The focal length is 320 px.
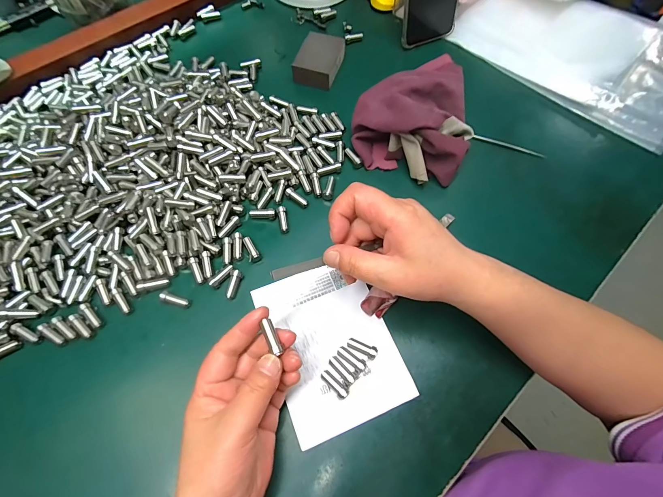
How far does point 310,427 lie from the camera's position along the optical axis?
0.862 feet

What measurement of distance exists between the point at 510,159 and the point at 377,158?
0.15 m

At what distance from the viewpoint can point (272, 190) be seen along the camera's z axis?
346 mm

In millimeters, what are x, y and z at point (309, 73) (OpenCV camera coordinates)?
(-28, -216, 400)

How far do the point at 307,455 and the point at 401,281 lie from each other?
0.521 feet

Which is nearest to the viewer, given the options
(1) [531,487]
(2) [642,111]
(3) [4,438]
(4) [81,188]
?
(1) [531,487]

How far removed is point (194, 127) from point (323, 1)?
0.30 metres

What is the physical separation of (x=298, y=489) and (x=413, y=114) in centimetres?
34.6

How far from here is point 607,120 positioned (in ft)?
1.25

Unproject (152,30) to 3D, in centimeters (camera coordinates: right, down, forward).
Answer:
(-24.6, -30.0, 44.4)

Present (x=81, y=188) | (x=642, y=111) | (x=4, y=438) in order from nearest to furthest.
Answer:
(x=4, y=438)
(x=81, y=188)
(x=642, y=111)

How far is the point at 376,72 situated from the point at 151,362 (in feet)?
1.42

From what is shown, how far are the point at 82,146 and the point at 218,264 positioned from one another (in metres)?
0.20

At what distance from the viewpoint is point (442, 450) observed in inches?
10.11

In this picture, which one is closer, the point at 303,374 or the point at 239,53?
the point at 303,374

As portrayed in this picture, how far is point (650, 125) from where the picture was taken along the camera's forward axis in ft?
1.26

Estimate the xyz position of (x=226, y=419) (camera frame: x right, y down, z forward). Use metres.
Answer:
(-0.067, 0.108, 0.205)

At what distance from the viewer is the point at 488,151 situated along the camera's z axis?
1.235 ft

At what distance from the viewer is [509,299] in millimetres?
233

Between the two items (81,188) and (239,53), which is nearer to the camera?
(81,188)

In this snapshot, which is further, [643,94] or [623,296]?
[623,296]

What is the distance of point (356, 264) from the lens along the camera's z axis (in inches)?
9.20

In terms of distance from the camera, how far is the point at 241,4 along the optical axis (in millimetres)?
475
